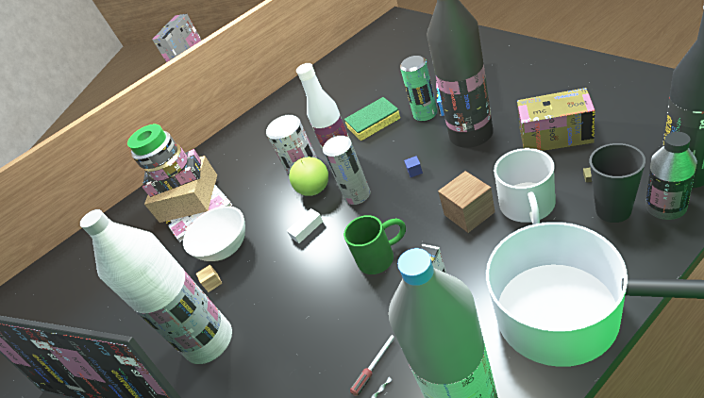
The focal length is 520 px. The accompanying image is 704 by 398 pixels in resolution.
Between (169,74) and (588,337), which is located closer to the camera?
(588,337)

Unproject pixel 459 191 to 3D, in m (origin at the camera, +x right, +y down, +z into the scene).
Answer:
(0.177, -0.012, 0.863)

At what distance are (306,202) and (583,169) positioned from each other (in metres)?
0.519

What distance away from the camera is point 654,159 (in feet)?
2.422

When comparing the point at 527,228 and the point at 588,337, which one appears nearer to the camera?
the point at 588,337

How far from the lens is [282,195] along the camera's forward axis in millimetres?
1092

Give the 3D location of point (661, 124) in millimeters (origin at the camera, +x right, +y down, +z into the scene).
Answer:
(547, -133, 916)

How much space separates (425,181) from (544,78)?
14.35 inches

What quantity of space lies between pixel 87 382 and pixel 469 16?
2.722 feet

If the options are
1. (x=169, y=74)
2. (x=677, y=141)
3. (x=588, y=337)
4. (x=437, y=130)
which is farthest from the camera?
(x=169, y=74)

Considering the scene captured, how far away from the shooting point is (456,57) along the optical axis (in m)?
0.885

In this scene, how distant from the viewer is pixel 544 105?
3.055ft

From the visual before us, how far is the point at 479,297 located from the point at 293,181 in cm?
43.3

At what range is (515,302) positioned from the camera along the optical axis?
29.78 inches

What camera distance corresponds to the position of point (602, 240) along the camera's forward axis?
682mm

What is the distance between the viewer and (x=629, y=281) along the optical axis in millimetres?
628

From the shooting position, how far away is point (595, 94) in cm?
102.1
